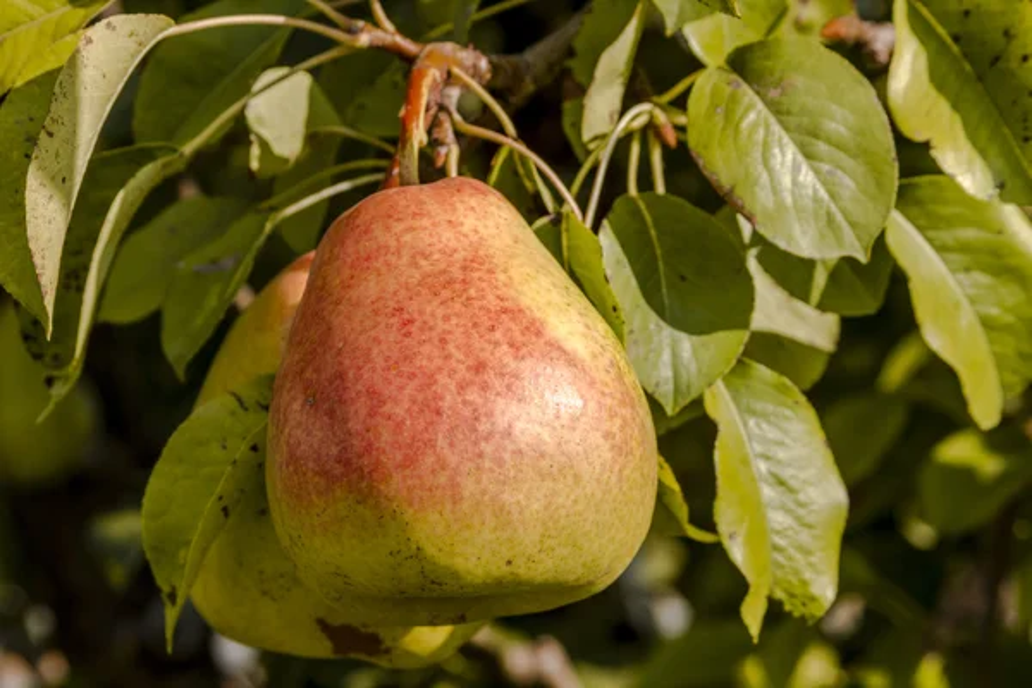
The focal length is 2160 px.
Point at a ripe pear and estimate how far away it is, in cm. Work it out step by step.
Pixel: (453, 418)
Edge pixels: (394, 191), (504, 614)
Size in the image = sqrt((504 - 394)^2 + (614 - 191)^2) = 437 px
True size: about 8.6 cm
Distance = focal length * true size / size in the image = 2160 * 8.6 / 437 = 42.5 cm
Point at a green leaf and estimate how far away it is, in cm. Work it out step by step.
Pixel: (78, 135)
Edge pixels: (47, 331), (122, 14)
Size in the image = sqrt((122 - 47)^2 + (331 - 14)^2) = 326 px
True size: about 6.6 cm
Distance = focal length * true size / size in the image = 2160 * 6.6 / 326 = 43.7 cm
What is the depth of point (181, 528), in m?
0.469
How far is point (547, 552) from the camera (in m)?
0.420
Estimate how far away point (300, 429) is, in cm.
42.7
